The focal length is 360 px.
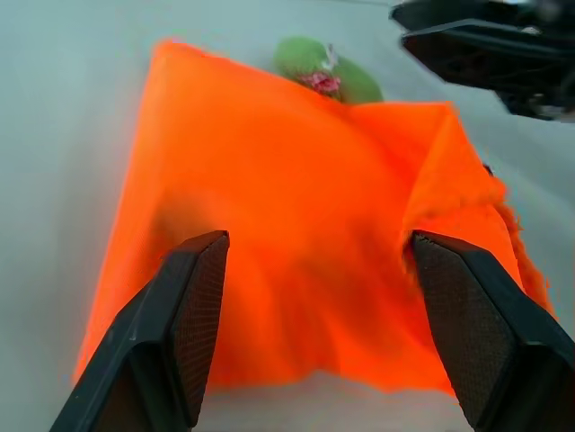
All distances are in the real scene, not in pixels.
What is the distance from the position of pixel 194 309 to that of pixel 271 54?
0.694 feet

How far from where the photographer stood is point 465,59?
0.541ft

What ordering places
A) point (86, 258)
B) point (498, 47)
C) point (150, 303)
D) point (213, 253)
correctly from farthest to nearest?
point (498, 47), point (86, 258), point (213, 253), point (150, 303)

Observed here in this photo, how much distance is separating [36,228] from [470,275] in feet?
0.428

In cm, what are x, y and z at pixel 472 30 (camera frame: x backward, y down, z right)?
(-15.5, -8.3, 8.2)

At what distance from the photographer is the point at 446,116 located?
0.455 ft

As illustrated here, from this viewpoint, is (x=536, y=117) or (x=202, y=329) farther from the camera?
(x=536, y=117)

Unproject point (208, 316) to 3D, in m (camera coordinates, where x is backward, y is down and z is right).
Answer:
(-0.081, 0.023, -0.018)

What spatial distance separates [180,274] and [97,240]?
64 millimetres

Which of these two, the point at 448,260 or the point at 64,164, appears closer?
the point at 448,260

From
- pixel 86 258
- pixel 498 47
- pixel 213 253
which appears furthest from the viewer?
pixel 498 47

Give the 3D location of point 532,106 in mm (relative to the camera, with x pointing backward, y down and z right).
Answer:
(-182, -57, 128)

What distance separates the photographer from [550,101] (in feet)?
0.572

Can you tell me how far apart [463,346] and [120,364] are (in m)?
0.066

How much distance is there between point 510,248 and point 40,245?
0.511ft

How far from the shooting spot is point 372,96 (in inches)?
8.89

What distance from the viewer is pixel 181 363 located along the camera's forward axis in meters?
0.064

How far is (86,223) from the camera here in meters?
0.122

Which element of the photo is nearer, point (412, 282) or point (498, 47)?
point (412, 282)

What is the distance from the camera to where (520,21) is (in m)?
0.175

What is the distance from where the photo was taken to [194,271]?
0.074m

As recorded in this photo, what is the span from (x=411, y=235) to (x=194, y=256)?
0.062m

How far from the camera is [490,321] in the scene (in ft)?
0.215
